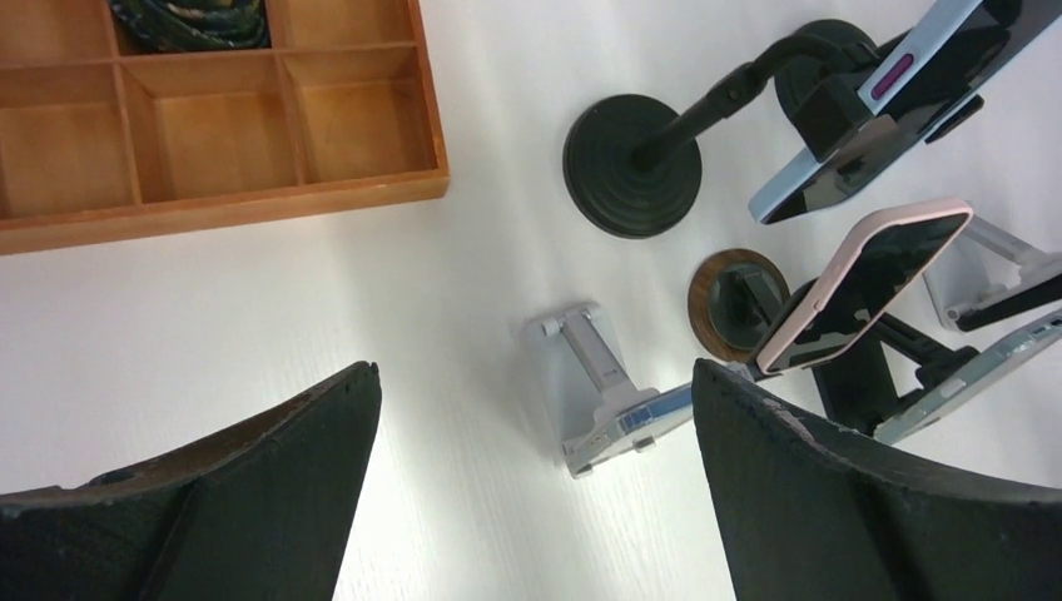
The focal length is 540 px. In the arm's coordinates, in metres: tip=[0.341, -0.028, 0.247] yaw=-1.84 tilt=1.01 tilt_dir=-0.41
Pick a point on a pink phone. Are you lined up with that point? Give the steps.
Pink phone: at (864, 281)
Spot straight below the gripper: (460, 366)
Offset right in the image ≈ 0.223 m
Offset up in the image ≈ 0.049 m
Image right, in the arm's axes = (cos(yaw), sin(yaw)) = (cos(-1.84), sin(-1.84)) = (-0.266, -0.964)
Image up, in the arm's axes = (-sin(yaw), cos(yaw)) = (0.964, -0.266)
Move = offset right × image right + offset up × image up = 0.223 × (-0.266, -0.964) + 0.049 × (0.964, -0.266) = (-0.012, -0.228) m
Goal = tip + move = (0.341, -0.028) + (-0.012, -0.228) = (0.329, -0.256) m
Length of the move = √((-0.012)² + (-0.228)²) = 0.228 m
Lined up (within 0.02 m)? 0.228 ≥ 0.02, so no
